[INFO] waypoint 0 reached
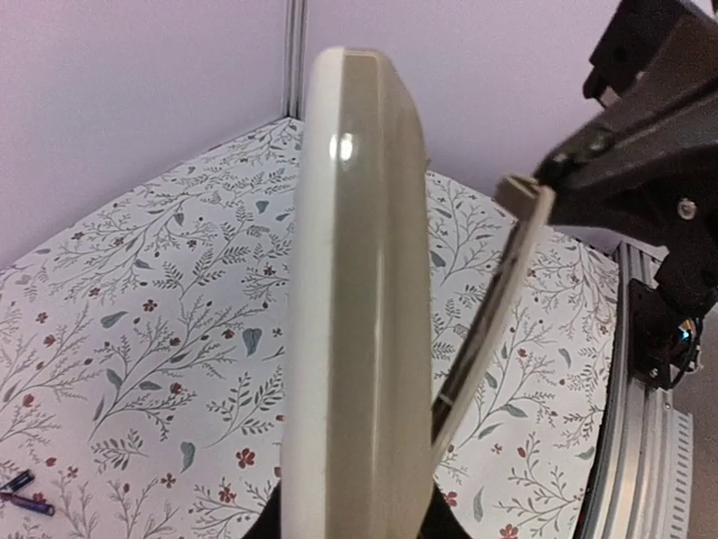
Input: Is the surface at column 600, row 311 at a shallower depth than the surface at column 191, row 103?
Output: yes
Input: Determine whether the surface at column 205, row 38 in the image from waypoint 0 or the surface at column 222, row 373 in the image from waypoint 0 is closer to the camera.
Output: the surface at column 222, row 373 in the image from waypoint 0
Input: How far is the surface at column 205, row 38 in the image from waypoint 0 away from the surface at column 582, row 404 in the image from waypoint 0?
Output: about 74.5 centimeters
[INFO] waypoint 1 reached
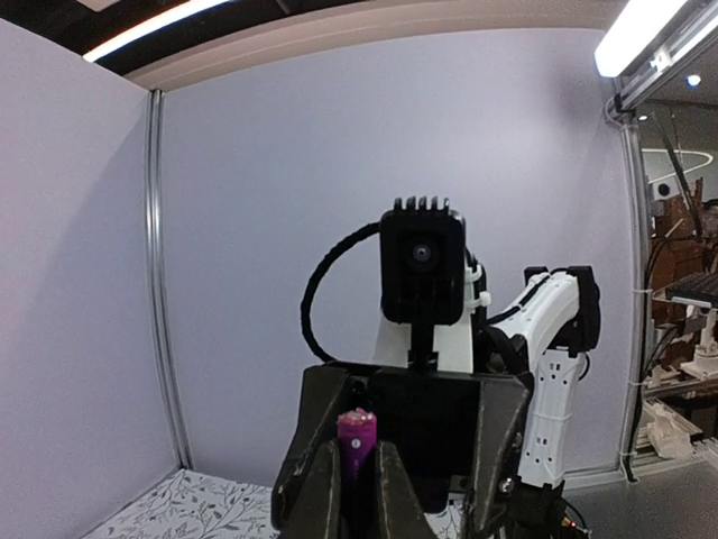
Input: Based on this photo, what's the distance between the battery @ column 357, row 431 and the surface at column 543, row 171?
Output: about 68.1 centimeters
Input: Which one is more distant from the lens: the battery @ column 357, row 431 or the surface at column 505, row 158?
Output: the surface at column 505, row 158
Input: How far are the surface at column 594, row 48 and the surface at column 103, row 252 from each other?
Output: about 109.7 centimeters
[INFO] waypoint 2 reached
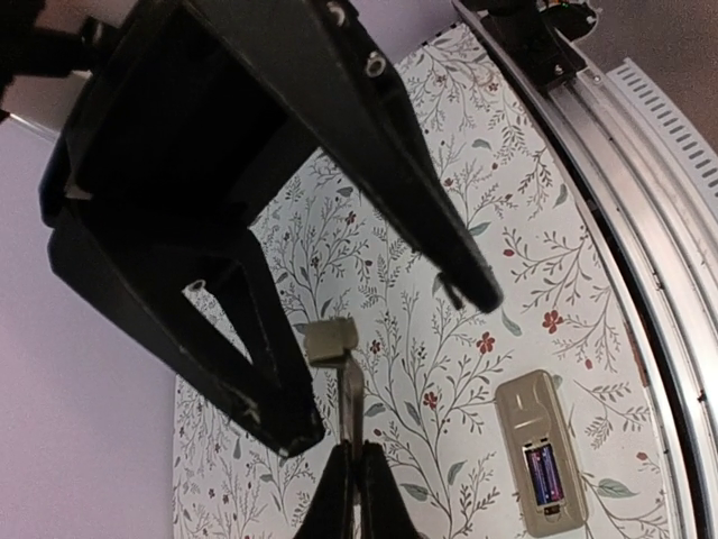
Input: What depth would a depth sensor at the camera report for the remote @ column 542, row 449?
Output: about 24.0 centimeters
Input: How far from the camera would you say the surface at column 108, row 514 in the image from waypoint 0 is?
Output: about 21.6 centimeters
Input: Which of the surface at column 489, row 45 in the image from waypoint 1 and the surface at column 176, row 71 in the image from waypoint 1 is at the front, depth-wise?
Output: the surface at column 489, row 45 in the image from waypoint 1
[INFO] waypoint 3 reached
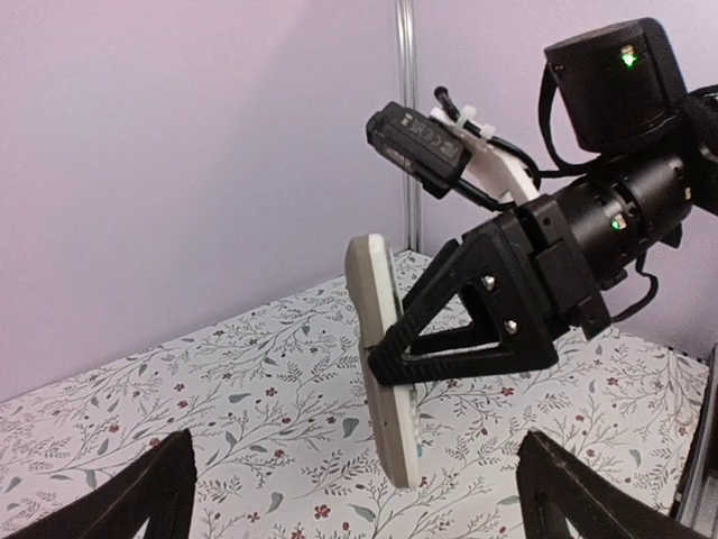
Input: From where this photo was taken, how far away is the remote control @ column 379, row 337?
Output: about 18.0 centimeters
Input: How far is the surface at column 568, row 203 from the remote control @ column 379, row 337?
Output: about 11.5 centimeters
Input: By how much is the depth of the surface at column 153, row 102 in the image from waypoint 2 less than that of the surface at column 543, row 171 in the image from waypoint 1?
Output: 56.2 centimeters
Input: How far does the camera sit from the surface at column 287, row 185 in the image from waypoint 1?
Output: about 75.5 centimeters
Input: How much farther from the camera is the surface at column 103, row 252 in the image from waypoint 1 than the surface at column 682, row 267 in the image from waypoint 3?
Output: 19.6 centimeters
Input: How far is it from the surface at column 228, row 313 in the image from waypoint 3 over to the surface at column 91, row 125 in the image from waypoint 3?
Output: about 41.4 centimeters
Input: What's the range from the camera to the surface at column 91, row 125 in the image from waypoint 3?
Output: about 45.3 centimeters
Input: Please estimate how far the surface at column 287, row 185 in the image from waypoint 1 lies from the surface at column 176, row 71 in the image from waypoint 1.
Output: about 223.0 centimeters
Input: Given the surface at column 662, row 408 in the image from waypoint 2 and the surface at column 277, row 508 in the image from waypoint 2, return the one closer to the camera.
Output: the surface at column 662, row 408 in the image from waypoint 2
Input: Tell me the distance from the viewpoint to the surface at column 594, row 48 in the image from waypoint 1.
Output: about 59.3 centimeters
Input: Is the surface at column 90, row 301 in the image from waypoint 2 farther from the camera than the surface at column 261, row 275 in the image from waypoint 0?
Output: no
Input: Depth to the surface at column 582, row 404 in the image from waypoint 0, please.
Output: about 34.1 centimeters
